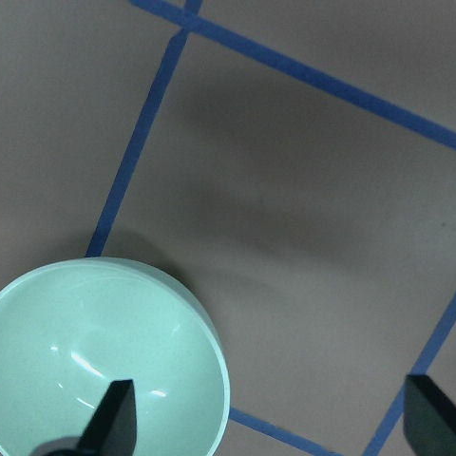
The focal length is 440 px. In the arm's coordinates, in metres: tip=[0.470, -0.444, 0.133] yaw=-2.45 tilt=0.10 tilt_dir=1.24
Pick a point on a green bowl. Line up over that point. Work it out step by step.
Green bowl: at (98, 361)
Spot straight below the gripper: (269, 282)
Gap right in the picture ≈ -0.117 m
Gap up in the picture ≈ -0.051 m
Picture right, in the arm's axes = (cos(yaw), sin(yaw)) = (cos(-2.45), sin(-2.45)) = (-0.770, -0.638)
Picture up, in the arm's axes = (-sin(yaw), cos(yaw)) = (0.638, -0.770)
Move = gap right × picture right + gap up × picture up = -0.117 × (-0.770, -0.638) + (-0.051) × (0.638, -0.770) = (0.058, 0.114) m
New position = tip + move = (0.470, -0.444) + (0.058, 0.114) = (0.528, -0.330) m
Length of the move = √(0.058² + 0.114²) = 0.128 m
Already lined up (within 0.02 m)? 0.128 ≥ 0.02, so no
